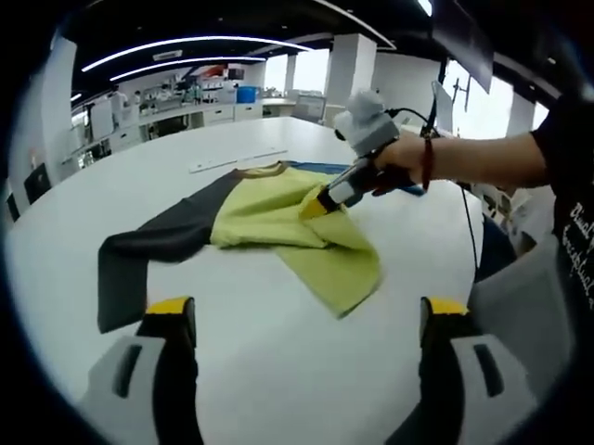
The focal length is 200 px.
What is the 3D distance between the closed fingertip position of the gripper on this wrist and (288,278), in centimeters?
10.0

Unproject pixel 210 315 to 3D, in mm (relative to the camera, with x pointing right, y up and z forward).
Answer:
(-98, -102, 167)

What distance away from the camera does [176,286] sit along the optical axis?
186 mm

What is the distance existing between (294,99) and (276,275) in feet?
12.221

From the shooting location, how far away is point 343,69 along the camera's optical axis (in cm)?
344.6

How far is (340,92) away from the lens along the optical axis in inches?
148.76

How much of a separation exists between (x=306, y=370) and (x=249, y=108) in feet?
8.602

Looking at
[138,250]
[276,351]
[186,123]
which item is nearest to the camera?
[276,351]

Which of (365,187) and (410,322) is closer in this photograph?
(410,322)

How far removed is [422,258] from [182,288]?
1.106 feet

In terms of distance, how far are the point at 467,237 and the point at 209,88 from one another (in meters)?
6.664

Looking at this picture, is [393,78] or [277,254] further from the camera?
[393,78]

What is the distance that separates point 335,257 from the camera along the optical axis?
0.252m

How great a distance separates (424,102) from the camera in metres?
3.410

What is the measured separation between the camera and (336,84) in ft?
12.328

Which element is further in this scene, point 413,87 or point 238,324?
point 413,87

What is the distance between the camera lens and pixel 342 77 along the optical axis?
11.730ft

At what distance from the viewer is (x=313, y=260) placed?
0.243 metres

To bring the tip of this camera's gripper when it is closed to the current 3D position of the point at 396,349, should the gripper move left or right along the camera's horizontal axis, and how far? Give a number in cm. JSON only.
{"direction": "right", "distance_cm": 9.7}

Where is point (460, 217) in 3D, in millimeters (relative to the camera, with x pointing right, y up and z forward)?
(397, 0, 384)

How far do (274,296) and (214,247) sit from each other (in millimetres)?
110

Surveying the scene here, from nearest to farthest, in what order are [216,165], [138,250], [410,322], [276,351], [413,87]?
[276,351] → [410,322] → [138,250] → [216,165] → [413,87]

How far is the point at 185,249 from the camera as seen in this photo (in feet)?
0.736

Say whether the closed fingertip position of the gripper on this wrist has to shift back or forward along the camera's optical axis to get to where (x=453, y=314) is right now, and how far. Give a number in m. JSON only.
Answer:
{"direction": "back", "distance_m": 0.054}

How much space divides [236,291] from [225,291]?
12 mm

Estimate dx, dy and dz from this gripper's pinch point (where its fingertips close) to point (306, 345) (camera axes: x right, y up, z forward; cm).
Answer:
(0.4, -7.1, 3.3)

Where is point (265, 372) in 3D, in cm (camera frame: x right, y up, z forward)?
(-3.5, -13.7, 13.1)
